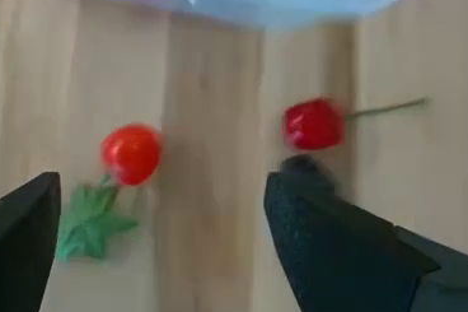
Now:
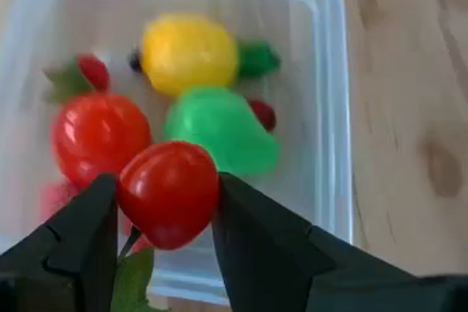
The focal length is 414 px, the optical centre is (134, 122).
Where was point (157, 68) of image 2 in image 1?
out of view
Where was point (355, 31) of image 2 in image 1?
out of view
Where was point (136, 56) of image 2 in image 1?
out of view
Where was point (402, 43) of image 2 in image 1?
out of view
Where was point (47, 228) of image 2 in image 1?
on the gripper
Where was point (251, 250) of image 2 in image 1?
on the gripper
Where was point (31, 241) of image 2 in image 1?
on the gripper
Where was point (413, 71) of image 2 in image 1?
out of view
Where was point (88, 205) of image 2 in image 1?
on the gripper
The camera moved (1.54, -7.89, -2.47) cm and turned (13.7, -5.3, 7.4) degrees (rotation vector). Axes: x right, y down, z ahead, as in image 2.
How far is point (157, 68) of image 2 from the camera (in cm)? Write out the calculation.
Same point in image 1: out of view, so can't triangulate
Depth ~ 22.7 cm
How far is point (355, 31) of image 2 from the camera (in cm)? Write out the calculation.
Same point in image 1: out of view, so can't triangulate
Depth ~ 27.0 cm
